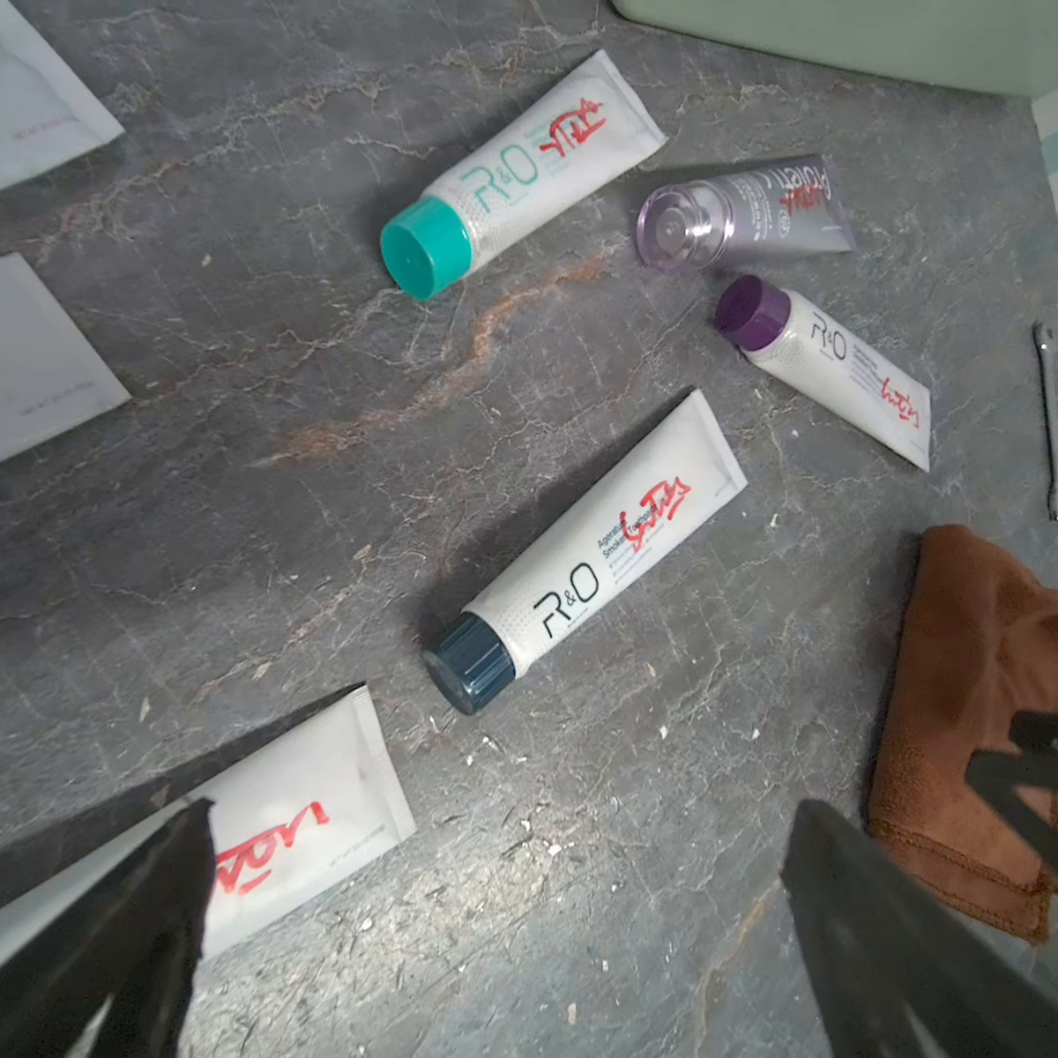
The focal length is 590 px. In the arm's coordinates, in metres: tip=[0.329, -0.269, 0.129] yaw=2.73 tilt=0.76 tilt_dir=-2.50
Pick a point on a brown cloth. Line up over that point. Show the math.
Brown cloth: pixel (1007, 644)
Where the gripper would land: (348, 739)
Gap right in the picture ≈ 0.356 m
Gap up in the picture ≈ 0.024 m
Picture right, in the arm's axes = (cos(yaw), sin(yaw)) = (cos(2.73), sin(2.73)) = (-0.916, 0.400)
Picture up, in the arm's axes = (-sin(yaw), cos(yaw)) = (-0.400, -0.916)
Move = gap right × picture right + gap up × picture up = 0.356 × (-0.916, 0.400) + 0.024 × (-0.400, -0.916) = (-0.336, 0.120) m
Goal = tip + move = (0.329, -0.269) + (-0.336, 0.120) = (-0.007, -0.149) m
Length of the move = √((-0.336)² + 0.120²) = 0.357 m
Lined up to begin with (within 0.02 m)? 0.357 ≥ 0.02, so no
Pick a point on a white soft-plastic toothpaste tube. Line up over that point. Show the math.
White soft-plastic toothpaste tube: pixel (783, 332)
Where the gripper would land: (348, 739)
Gap right in the picture ≈ 0.184 m
Gap up in the picture ≈ 0.156 m
Picture right, in the arm's axes = (cos(yaw), sin(yaw)) = (cos(2.73), sin(2.73)) = (-0.916, 0.400)
Picture up, in the arm's axes = (-sin(yaw), cos(yaw)) = (-0.400, -0.916)
Move = gap right × picture right + gap up × picture up = 0.184 × (-0.916, 0.400) + 0.156 × (-0.400, -0.916) = (-0.231, -0.069) m
Goal = tip + move = (0.329, -0.269) + (-0.231, -0.069) = (0.098, -0.338) m
Length of the move = √((-0.231)² + (-0.069)²) = 0.241 m
Lined up to begin with (within 0.02 m)? 0.241 ≥ 0.02, so no
